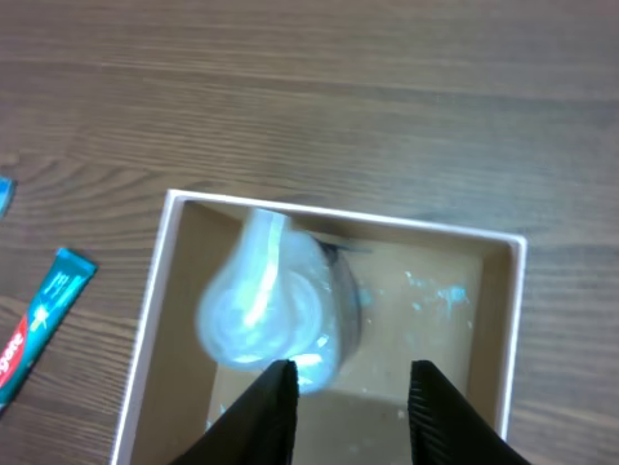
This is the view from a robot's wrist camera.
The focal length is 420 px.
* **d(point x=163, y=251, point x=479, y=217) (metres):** 0.211
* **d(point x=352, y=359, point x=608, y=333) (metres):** 0.174
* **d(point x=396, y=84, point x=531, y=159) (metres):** 0.117
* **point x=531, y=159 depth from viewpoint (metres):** 0.290
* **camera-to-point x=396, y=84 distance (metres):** 0.321
